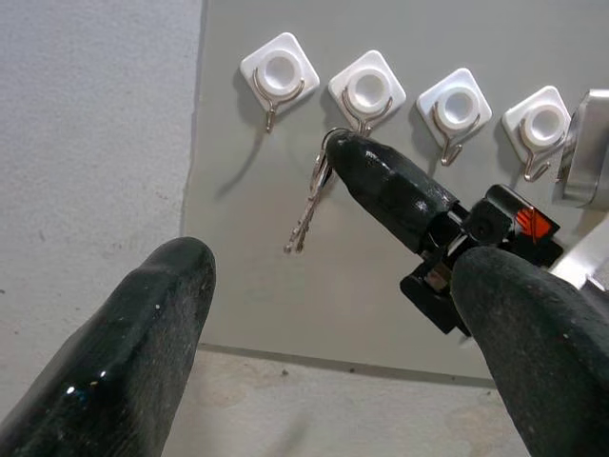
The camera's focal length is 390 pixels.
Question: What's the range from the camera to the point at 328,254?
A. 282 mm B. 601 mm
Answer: A

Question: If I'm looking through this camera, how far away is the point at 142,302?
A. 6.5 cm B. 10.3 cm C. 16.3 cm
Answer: A

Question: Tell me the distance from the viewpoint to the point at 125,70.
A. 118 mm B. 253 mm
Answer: B

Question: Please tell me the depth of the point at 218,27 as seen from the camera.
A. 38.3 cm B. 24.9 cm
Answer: B

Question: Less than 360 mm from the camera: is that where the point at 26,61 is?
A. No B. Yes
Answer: B

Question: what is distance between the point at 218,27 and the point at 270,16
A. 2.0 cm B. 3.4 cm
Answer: B

